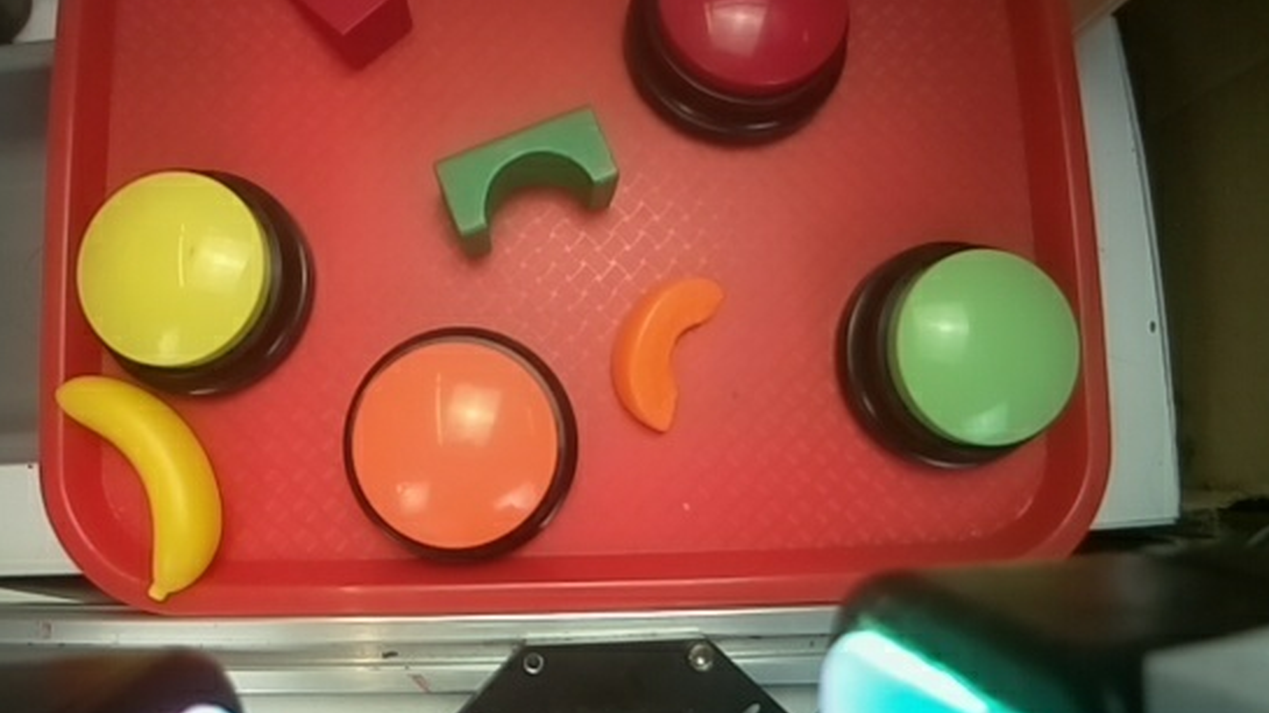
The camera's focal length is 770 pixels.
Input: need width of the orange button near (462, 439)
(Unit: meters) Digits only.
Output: 0.083
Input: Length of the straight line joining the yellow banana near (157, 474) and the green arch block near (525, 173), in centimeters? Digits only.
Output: 18.3
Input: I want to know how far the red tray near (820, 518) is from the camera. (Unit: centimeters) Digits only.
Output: 30.8
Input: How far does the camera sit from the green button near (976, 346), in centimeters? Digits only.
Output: 27.8
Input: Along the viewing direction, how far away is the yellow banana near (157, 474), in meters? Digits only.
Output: 0.289
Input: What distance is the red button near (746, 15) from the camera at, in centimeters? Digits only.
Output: 28.4
